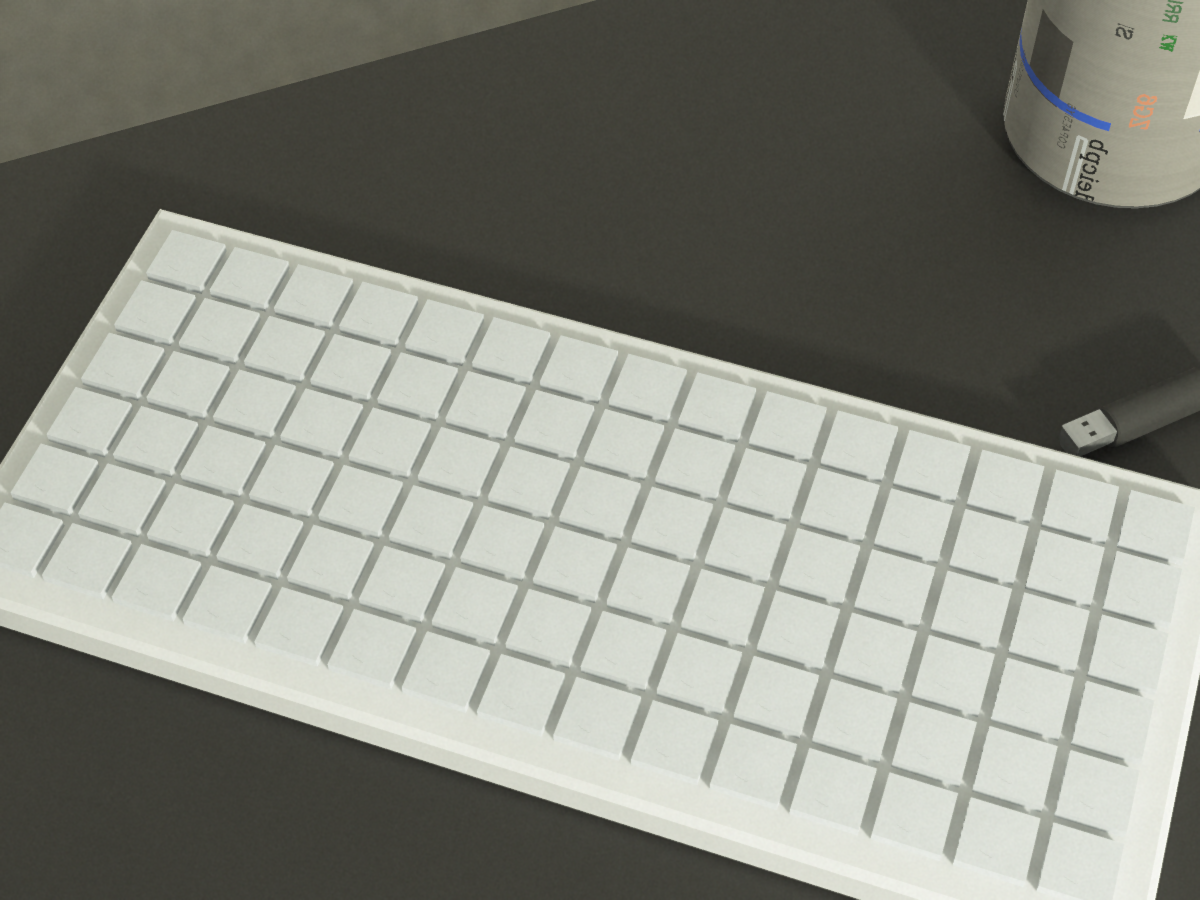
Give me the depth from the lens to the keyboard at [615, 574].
0.490 metres.
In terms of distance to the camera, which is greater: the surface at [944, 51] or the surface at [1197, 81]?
The surface at [944, 51].
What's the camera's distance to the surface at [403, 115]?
0.598 metres.
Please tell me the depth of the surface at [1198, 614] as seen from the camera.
0.483 metres.
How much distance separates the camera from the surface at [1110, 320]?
0.552 metres.
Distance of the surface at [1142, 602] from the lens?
0.481 metres.
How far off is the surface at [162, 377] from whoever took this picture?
0.521 metres.
